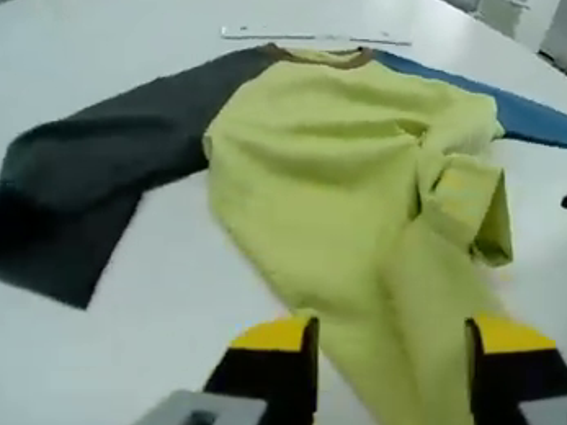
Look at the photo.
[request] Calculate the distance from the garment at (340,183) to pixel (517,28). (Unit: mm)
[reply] 4303 mm
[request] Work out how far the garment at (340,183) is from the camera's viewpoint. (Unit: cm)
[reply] 23 cm
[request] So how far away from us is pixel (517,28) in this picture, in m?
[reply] 2.92 m
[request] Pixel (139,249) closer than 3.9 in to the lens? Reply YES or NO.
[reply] NO
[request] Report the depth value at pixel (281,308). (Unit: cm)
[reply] 17 cm
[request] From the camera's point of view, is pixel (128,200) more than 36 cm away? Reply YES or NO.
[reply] NO
